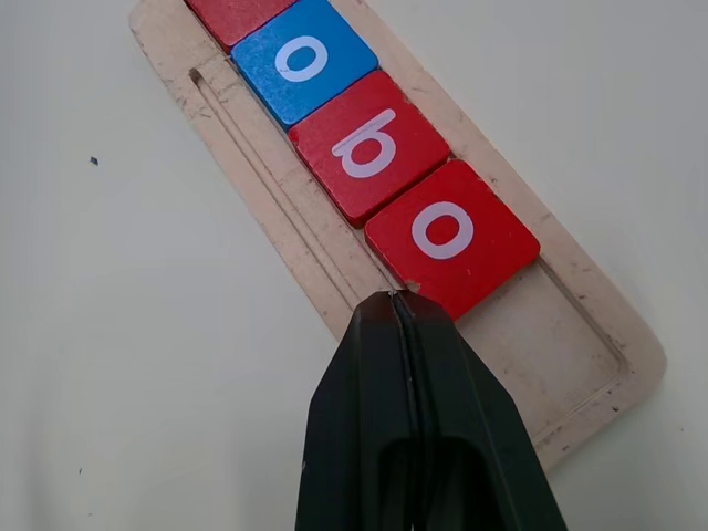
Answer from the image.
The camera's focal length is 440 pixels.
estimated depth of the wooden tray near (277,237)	12.6 cm
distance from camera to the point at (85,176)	15.1 cm
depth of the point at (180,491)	13.0 cm
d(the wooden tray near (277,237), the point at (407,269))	4.1 cm
